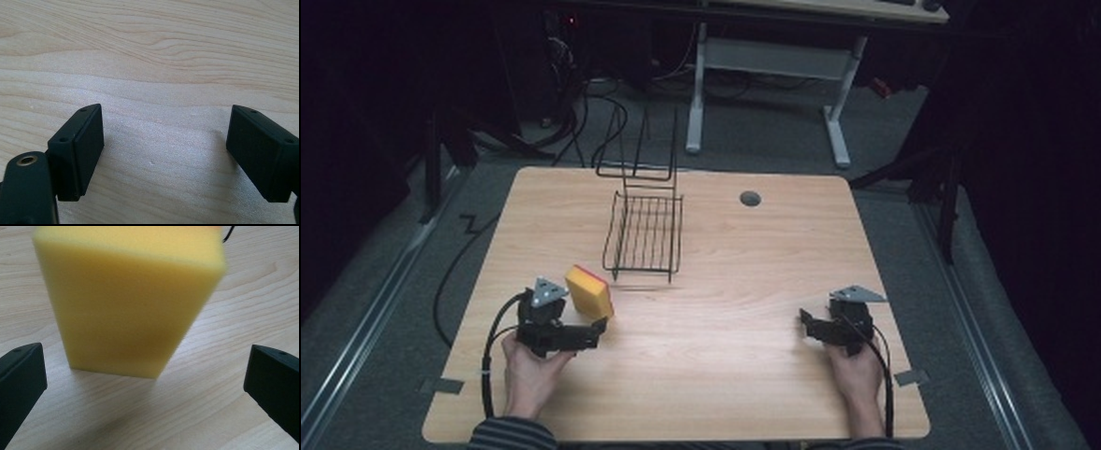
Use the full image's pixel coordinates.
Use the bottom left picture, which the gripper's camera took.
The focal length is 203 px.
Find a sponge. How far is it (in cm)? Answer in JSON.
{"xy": [132, 300], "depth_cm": 8.8}
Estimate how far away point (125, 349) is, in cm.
12.5
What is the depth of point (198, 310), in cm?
9.0
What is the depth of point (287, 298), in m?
0.227
